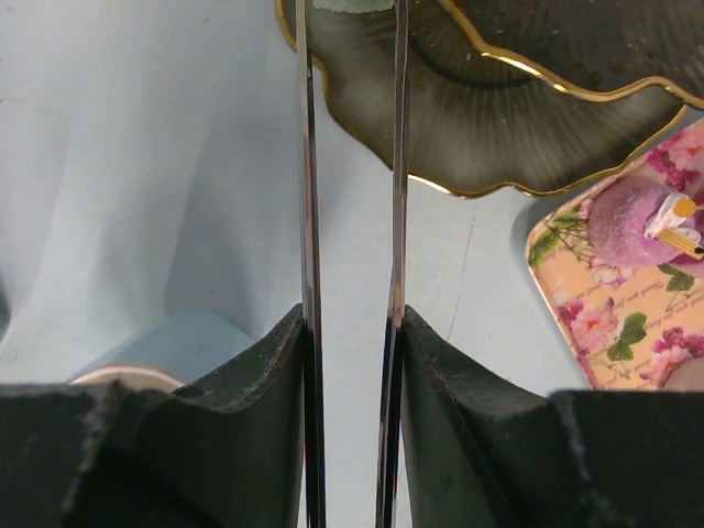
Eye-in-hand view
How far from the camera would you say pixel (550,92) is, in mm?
About 252 millimeters.

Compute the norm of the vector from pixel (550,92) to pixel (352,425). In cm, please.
They're about 24.5 centimeters apart.

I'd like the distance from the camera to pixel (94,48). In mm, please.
Looks like 243 millimeters.

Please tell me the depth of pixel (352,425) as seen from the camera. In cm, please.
The depth is 29.3 centimeters.

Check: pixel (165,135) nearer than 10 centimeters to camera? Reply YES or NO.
NO

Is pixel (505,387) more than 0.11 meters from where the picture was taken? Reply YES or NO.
NO

